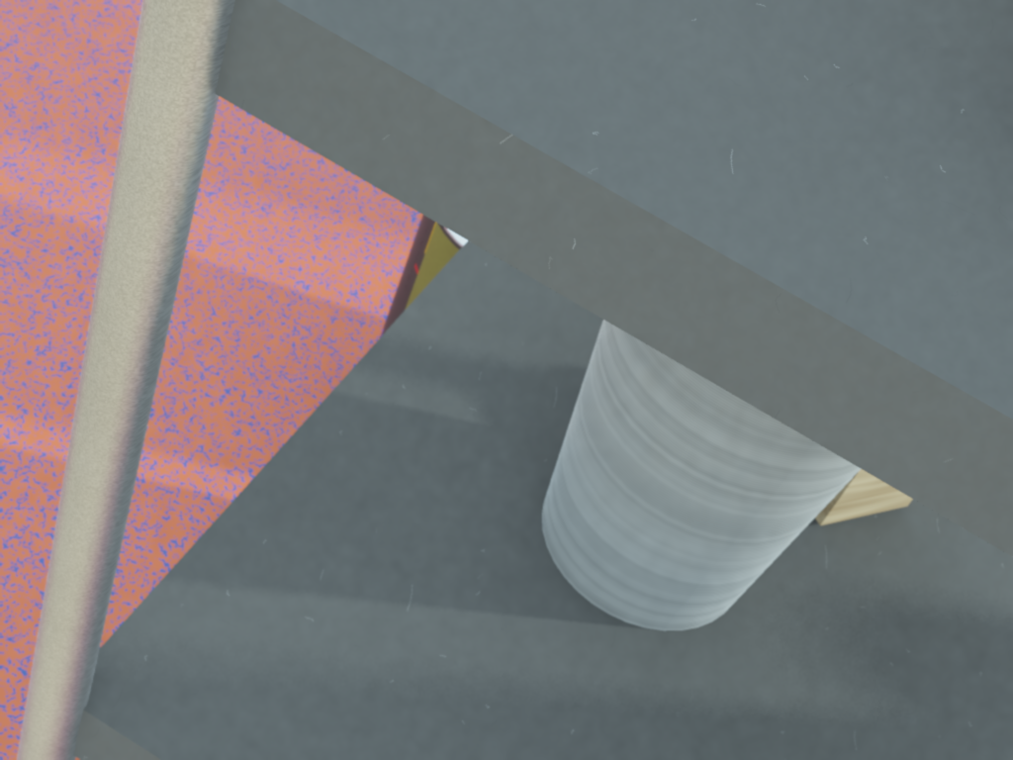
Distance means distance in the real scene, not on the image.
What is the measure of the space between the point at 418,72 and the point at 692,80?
39 mm

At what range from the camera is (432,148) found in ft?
0.65

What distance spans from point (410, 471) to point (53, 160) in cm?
37.0

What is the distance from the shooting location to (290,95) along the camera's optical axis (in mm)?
202

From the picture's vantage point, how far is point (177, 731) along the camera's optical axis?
315mm

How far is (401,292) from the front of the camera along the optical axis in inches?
23.12

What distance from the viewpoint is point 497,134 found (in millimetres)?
191

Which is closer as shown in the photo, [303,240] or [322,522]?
[322,522]

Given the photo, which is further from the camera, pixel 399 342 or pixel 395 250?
pixel 395 250

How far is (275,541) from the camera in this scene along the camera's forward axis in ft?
1.16

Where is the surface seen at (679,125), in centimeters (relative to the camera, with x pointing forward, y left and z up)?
(20.2, -2.2, 3.2)

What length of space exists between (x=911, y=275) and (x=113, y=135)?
56.6 cm

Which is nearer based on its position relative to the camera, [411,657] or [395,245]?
[411,657]

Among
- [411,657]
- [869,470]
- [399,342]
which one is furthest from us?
[399,342]

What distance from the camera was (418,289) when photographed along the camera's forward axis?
1.875ft

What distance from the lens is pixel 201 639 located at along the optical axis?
0.33 m

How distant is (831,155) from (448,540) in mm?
181

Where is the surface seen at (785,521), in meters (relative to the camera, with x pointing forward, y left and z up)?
(0.335, -0.058, -0.029)

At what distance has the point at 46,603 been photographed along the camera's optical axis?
0.29 metres

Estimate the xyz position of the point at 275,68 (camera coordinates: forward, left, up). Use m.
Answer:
(0.200, 0.029, 0.039)

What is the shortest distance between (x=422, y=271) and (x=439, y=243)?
0.056 ft

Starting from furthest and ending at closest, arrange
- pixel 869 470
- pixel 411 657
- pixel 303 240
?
pixel 303 240 > pixel 411 657 > pixel 869 470

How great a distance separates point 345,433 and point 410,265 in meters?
0.21
